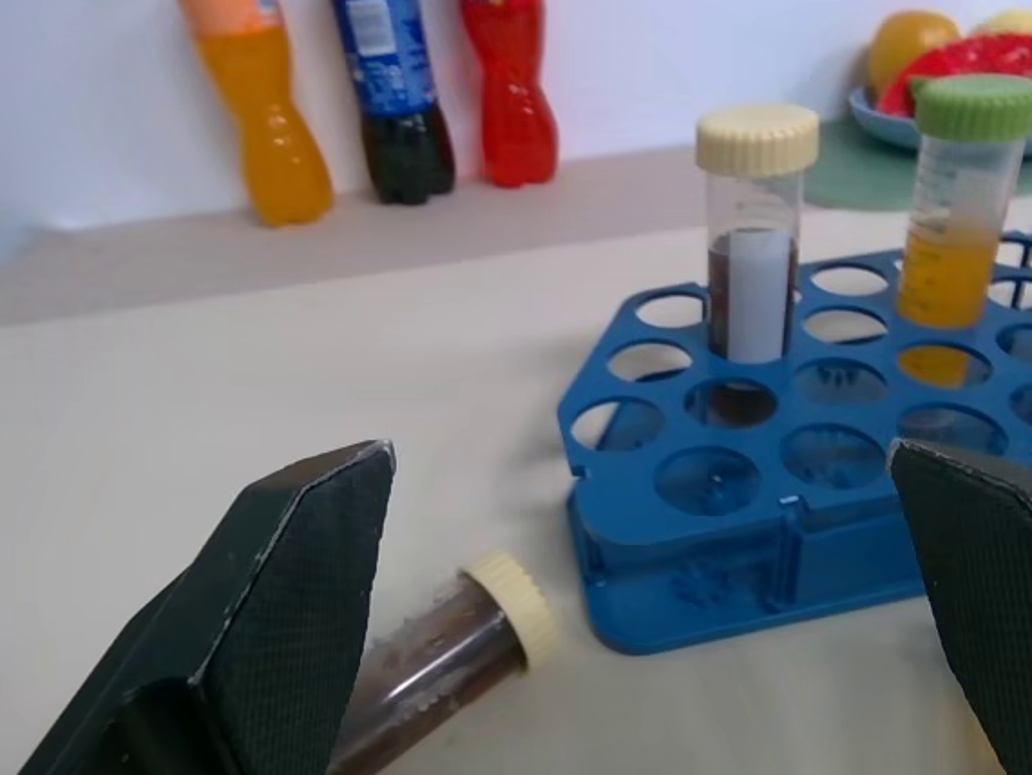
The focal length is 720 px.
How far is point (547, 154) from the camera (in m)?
0.566
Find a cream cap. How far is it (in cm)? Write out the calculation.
Location: (516, 609)
Edge pixels: (487, 557), (550, 654)
Span in pixels = √((550 − 487)² + (654 − 557)²) = 116 px
Real span ≈ 3.0 cm
Depth = focal length × real span ÷ span in pixels = 720 × 3.0 ÷ 116 = 18.6 cm
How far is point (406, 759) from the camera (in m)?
0.183
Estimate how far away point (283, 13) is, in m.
0.510
